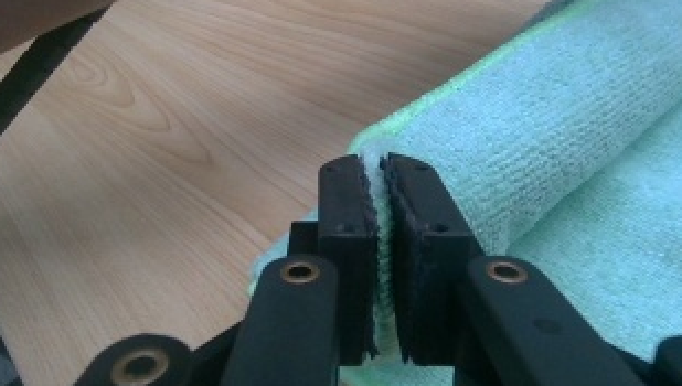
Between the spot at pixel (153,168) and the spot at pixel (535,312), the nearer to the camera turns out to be the spot at pixel (535,312).
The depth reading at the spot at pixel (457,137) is 0.12 m.
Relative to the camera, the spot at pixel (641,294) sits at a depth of 0.12 m.
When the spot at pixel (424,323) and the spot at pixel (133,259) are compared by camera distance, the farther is the spot at pixel (133,259).
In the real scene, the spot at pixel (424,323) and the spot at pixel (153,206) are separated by 0.15 m, point to point.
